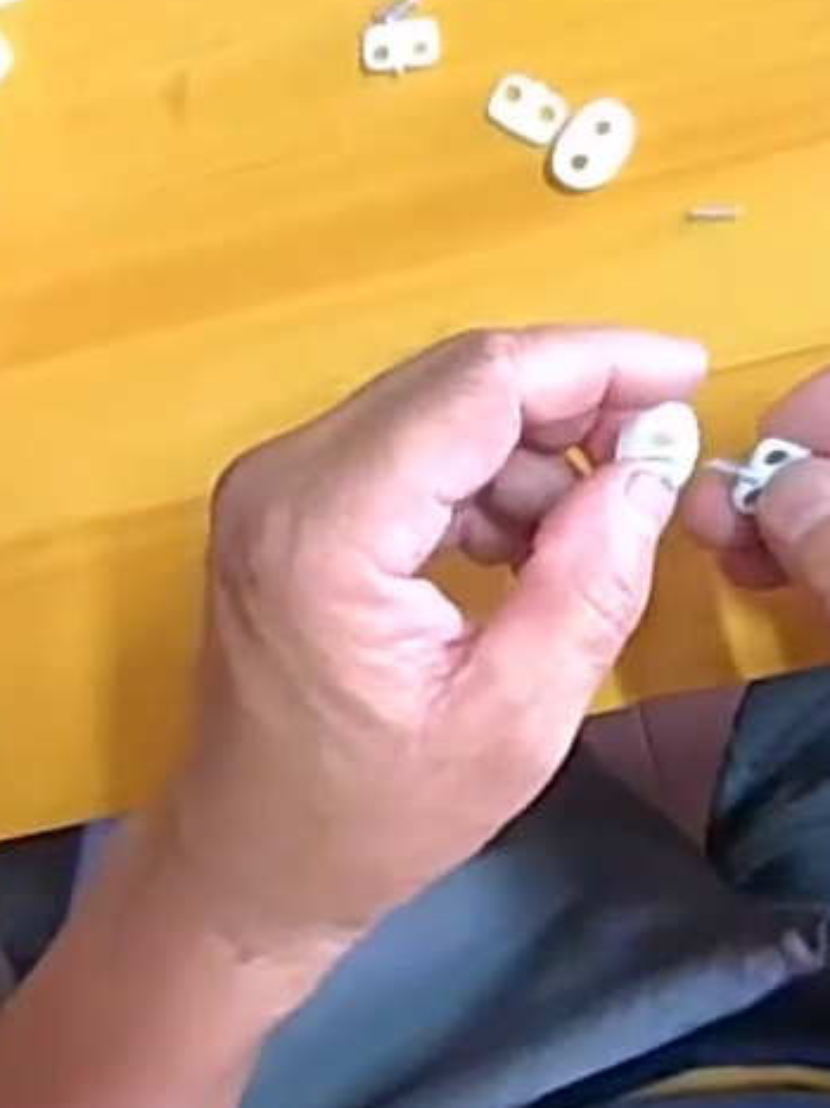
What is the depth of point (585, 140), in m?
0.37
